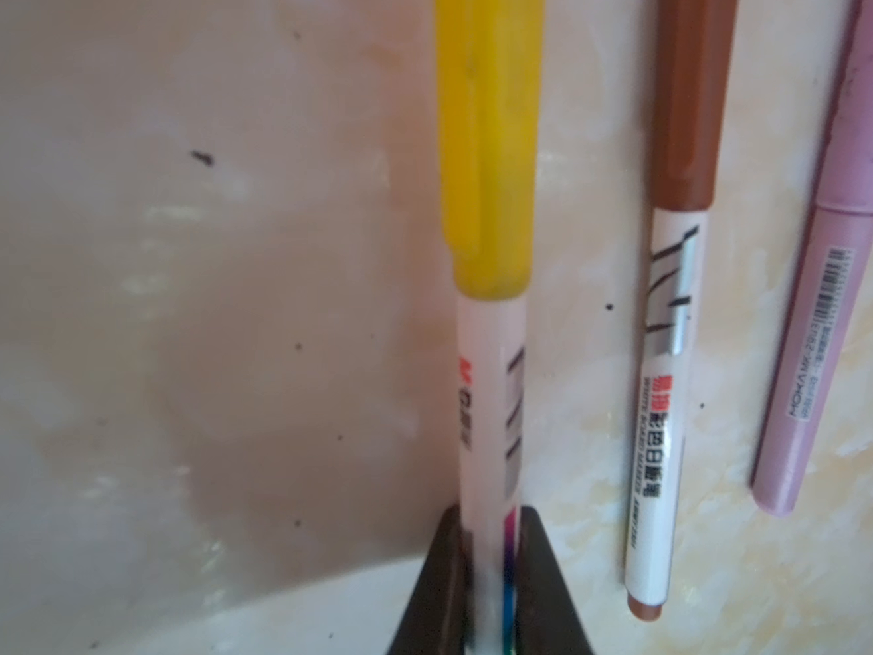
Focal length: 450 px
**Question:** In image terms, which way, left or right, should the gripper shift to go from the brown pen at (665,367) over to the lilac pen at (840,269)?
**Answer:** right

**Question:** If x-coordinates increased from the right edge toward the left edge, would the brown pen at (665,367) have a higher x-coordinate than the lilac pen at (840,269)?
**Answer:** yes

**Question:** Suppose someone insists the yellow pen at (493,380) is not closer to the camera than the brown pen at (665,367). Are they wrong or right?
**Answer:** wrong

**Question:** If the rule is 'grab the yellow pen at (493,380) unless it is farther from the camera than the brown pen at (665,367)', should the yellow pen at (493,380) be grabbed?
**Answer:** yes

